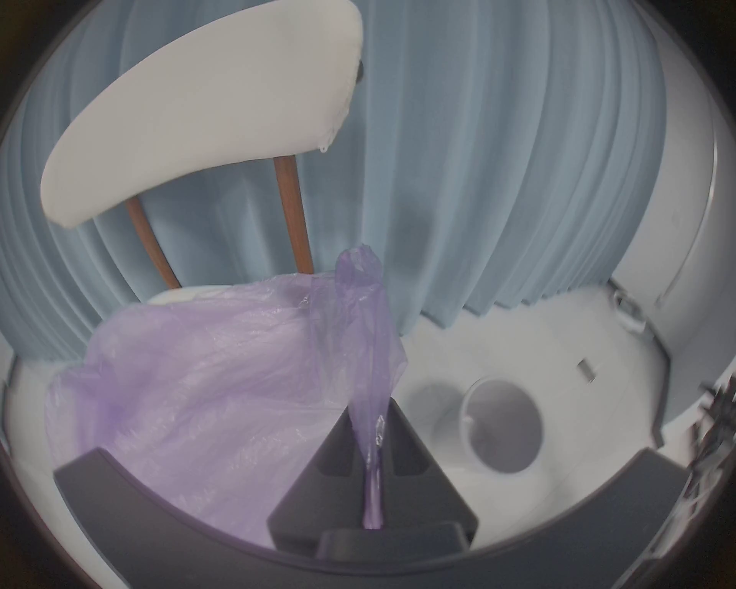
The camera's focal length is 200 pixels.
Q1. Tell me the distance from the camera to pixel (393, 288). Answer in centimetres.
A1. ~61.3 cm

Q2. What's the depth to pixel (281, 226)? Answer in centimetres.
A2. ~32.0 cm

Q3. What's the range from the camera to pixel (467, 353)? Answer in centimetres.
A3. ~70.6 cm

Q4. Has pixel (408, 172) got more than 90 cm of space between it and the camera?
A4. no

